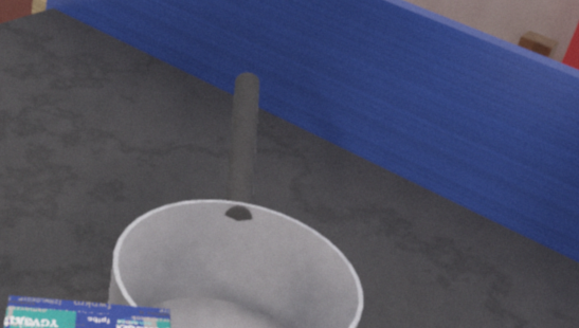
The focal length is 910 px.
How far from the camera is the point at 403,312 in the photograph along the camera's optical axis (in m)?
0.769

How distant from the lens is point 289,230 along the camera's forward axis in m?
0.679

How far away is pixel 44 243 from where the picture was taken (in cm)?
73.7

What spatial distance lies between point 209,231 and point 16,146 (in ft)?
0.877

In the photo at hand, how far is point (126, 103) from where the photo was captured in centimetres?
97.2

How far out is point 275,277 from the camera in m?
0.701

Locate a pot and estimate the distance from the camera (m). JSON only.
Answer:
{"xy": [242, 301], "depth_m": 0.720}

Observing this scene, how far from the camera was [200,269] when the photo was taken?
70.3cm

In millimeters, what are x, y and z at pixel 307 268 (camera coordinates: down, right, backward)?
(78, 13, -681)

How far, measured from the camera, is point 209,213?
67.7cm

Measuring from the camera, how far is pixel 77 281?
2.318 ft

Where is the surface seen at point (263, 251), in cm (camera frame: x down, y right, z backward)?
(6.7, -2.0, -69.5)
